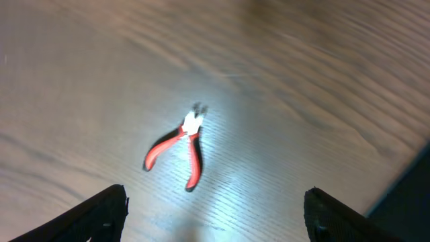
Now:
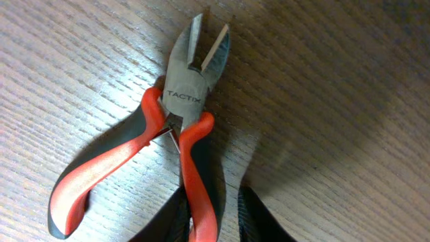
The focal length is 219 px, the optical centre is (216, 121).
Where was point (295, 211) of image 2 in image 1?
[244, 162]
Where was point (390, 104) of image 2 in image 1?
[258, 117]
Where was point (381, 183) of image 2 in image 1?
[271, 146]
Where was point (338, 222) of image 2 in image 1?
[263, 165]
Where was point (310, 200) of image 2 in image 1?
[248, 156]
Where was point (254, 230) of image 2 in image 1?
on the gripper
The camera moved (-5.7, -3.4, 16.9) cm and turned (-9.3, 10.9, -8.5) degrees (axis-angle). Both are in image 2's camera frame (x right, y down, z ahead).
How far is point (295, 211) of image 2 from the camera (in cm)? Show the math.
Match in image 1: (244, 162)
Lens distortion: small
Without the rotation = (244, 162) rotated by (9.3, -10.9, 8.5) degrees = (198, 126)
Shift in x = 198 − 295 = -97 px
Pixels from centre = 198 − 216 = -18 px
Depth = (focal length × move right − pixels from centre × move ahead) / shift = (219 × (-5.7) − (-18) × 16.9) / (-97) = (-1248.3 − (-304.2)) / (-97) = -944.1 / (-97) = 9.7 cm
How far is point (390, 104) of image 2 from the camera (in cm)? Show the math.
Match in image 1: (258, 117)
Lens distortion: small
Without the rotation = (258, 117) rotated by (9.3, -10.9, 8.5) degrees = (219, 85)
Shift in x = 219 − 390 = -171 px
Pixels from centre = 219 − 216 = 3 px
Depth = (focal length × move right − pixels from centre × move ahead) / shift = (219 × (-5.7) − 3 × 16.9) / (-171) = (-1248.3 − 50.7) / (-171) = -1299 / (-171) = 7.6 cm
